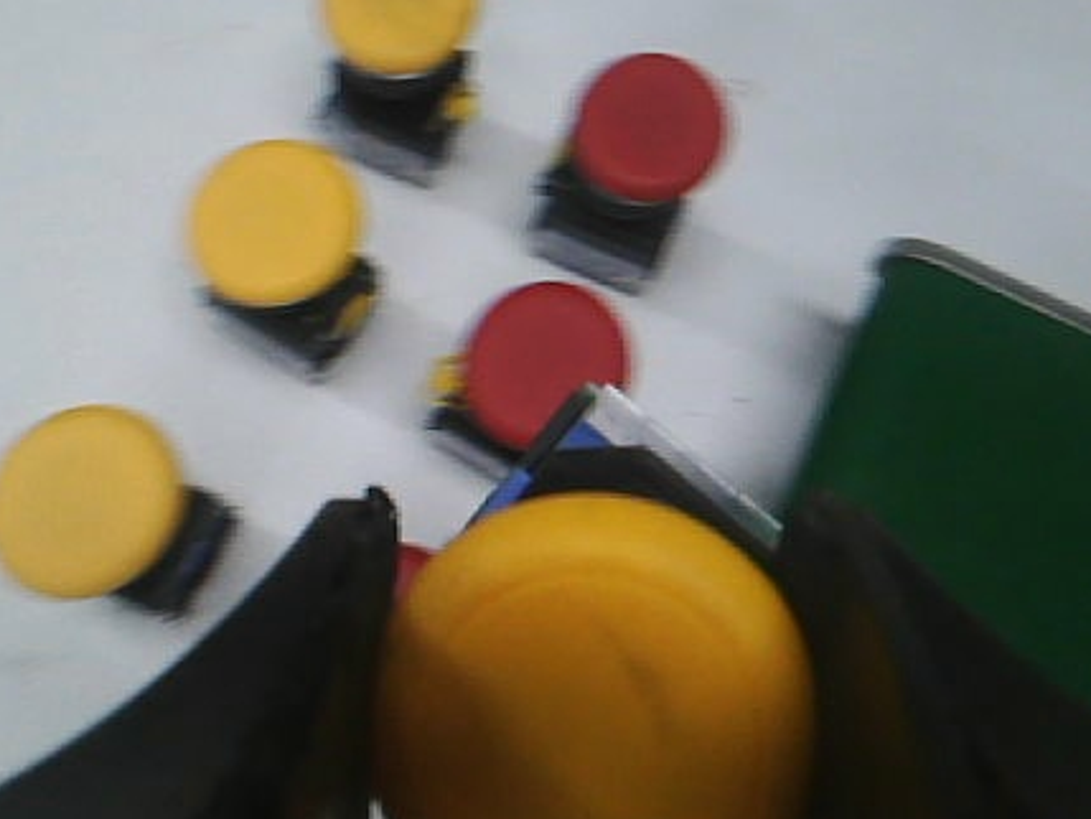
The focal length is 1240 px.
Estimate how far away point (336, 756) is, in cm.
9.5
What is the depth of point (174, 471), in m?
0.254
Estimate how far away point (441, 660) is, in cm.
10.4
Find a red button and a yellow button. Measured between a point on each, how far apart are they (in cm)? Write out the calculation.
Red button: at (649, 136), depth ~ 28.9 cm
Yellow button: at (85, 504), depth ~ 24.8 cm
Difference in the image plane ~ 13.8 cm
Depth difference = 28.9 - 24.8 = 4.1 cm
Total distance = sqrt(difference in the image plane**2 + depth difference**2) = sqrt(13.8**2 + 4.1**2) = 14.4 cm
